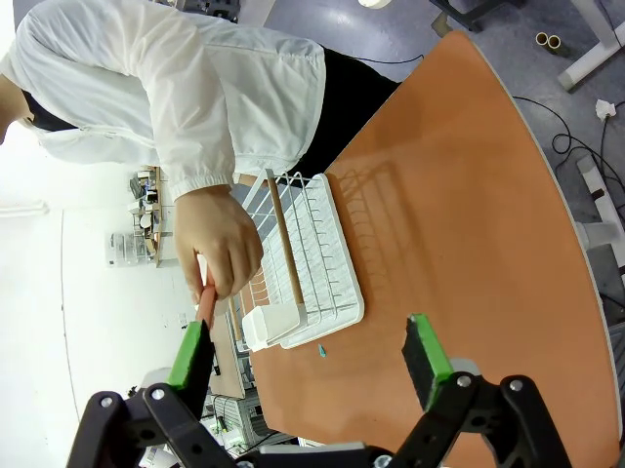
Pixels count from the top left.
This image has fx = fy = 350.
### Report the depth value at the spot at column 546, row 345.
The spot at column 546, row 345 sits about 13.4 in away.

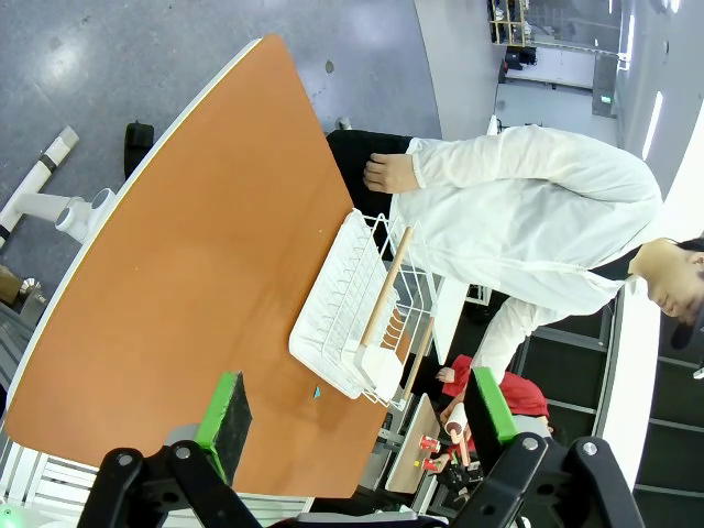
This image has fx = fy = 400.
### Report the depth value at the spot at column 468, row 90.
The spot at column 468, row 90 sits about 144.9 in away.

